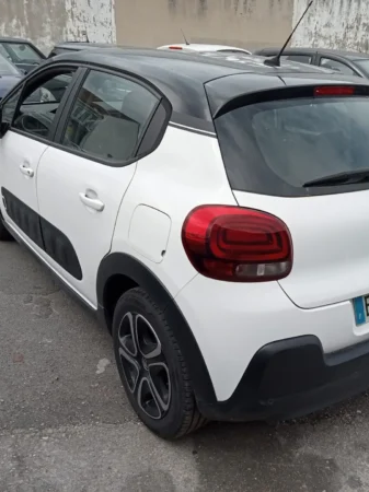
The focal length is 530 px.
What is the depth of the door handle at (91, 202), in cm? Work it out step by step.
Edge pixels: (79, 195), (104, 208)
Real size ~ 12.0 cm
Apparent size = sqrt((104 - 79)**2 + (208 - 195)**2) = 28 px
Distance from the camera = focal length * real size / apparent size = 530 * 12.0 / 28 = 227.1 cm
